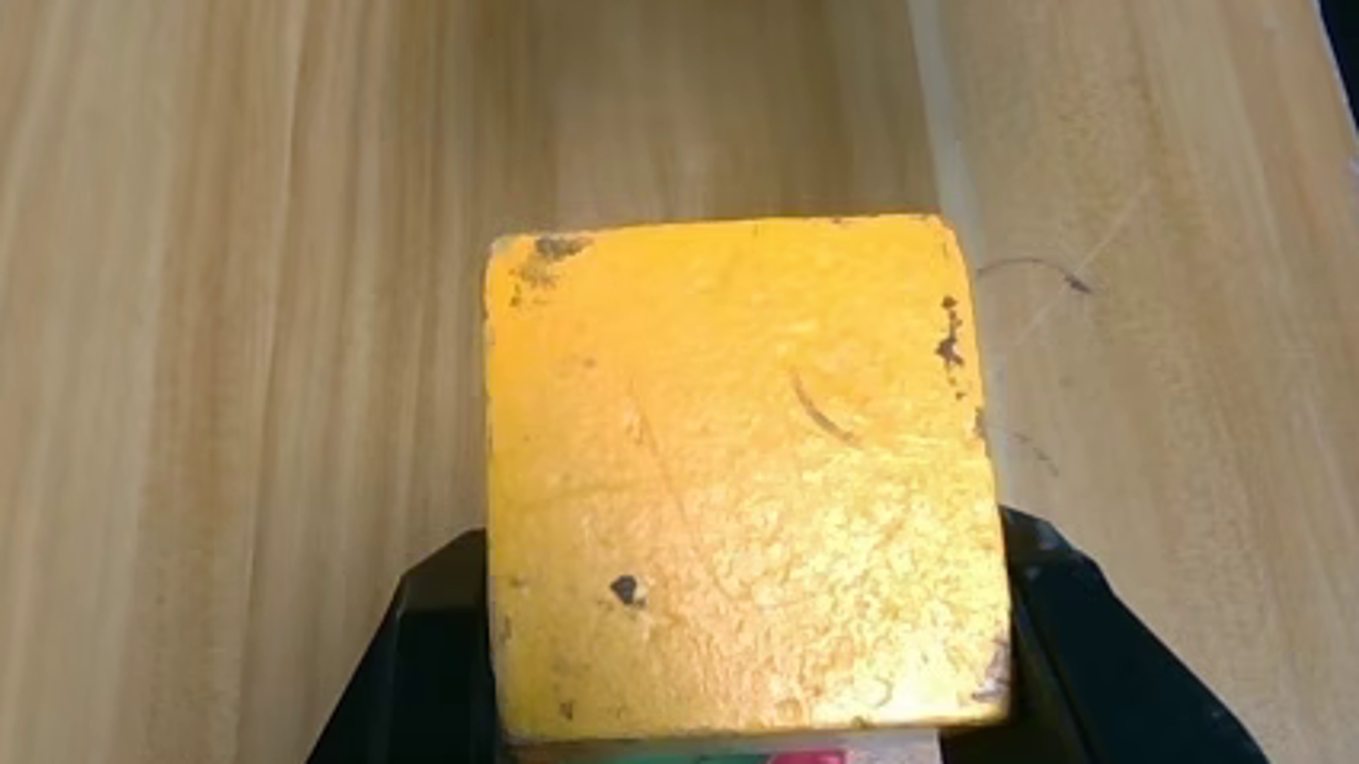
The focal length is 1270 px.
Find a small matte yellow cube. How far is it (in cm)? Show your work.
Pixel: (749, 522)
Opposite edges: (733, 222), (756, 745)
Apparent span = sqrt((756 - 733)^2 + (745 - 222)^2) = 524 px
Real span ≈ 4.6 cm
Depth = focal length * real span / apparent span = 1270 * 4.6 / 524 = 11.1 cm
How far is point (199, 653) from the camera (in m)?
0.225
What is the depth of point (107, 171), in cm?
25.9
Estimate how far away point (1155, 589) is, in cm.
22.2
